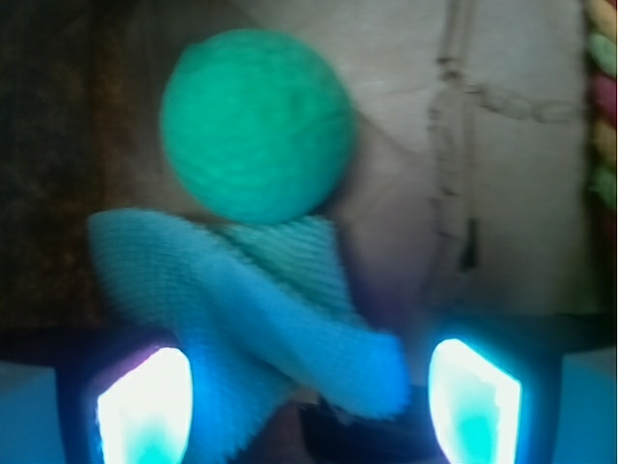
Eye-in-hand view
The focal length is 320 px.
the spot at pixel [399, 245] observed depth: 9.2 cm.
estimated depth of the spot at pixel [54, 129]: 8.4 cm.
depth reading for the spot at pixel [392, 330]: 9.7 cm.
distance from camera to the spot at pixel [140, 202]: 10.0 cm.
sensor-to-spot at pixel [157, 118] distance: 9.8 cm.
